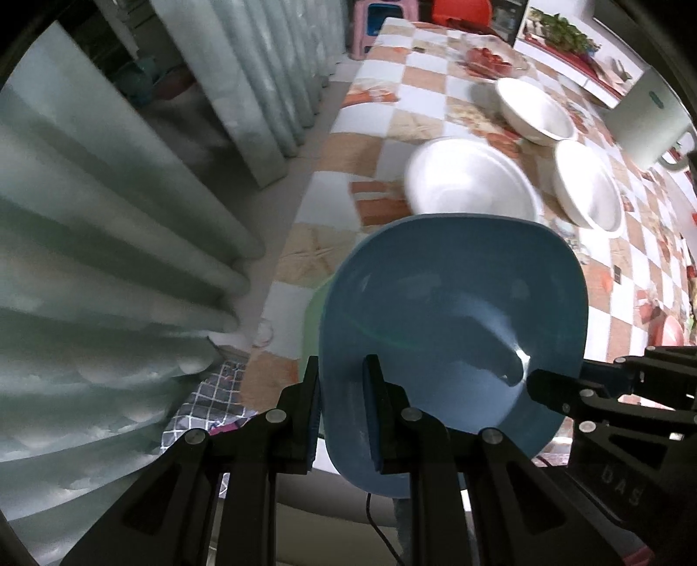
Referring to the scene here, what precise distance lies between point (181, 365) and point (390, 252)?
2.142 feet

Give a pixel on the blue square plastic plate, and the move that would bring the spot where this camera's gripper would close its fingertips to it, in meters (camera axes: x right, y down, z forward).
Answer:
(453, 313), offset (0.053, -0.027, -0.008)

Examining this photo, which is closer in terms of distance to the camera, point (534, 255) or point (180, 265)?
point (534, 255)

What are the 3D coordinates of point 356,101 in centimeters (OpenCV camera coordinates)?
(1.6, -24.5, 27.2)

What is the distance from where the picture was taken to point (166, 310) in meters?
0.48

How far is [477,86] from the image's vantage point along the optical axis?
269 mm

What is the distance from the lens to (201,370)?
0.65m

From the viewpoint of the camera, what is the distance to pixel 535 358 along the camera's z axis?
123 millimetres

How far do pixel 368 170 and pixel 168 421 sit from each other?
2.357 feet

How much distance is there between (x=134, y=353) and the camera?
41.8 cm

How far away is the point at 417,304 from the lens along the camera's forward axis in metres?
0.12

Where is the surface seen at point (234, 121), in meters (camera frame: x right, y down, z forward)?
(-0.287, -0.459, 0.553)

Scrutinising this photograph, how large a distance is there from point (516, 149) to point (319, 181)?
0.25 meters

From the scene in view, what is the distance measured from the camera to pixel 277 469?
64mm

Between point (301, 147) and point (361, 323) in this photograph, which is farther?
point (301, 147)

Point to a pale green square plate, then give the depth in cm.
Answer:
[311,313], 20.1 cm

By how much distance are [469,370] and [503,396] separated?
3.1 centimetres

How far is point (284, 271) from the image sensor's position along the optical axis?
0.782 ft

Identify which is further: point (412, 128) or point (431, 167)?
point (412, 128)
